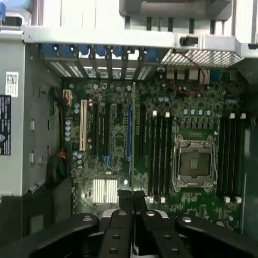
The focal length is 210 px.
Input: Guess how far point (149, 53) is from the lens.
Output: 256 millimeters
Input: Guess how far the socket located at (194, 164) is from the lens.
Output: 381 millimeters
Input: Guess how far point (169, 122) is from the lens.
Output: 376 millimeters
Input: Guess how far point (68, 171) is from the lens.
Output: 352 millimeters
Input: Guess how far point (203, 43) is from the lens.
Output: 228 millimeters
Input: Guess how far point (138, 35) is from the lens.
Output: 223 millimeters
